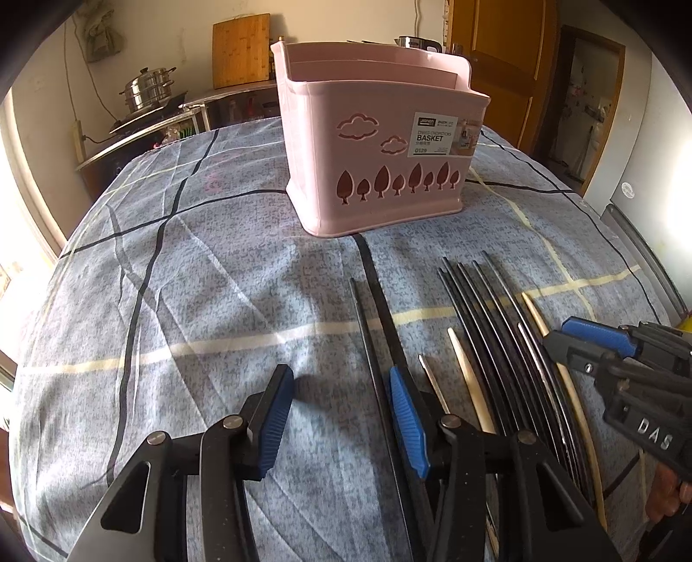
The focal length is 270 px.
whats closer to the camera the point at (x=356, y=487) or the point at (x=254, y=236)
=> the point at (x=356, y=487)
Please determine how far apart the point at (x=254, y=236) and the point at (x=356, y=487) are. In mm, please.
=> 170 millimeters
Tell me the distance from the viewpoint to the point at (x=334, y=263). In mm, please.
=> 166 millimeters
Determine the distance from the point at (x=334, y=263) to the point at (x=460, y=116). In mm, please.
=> 141 millimeters
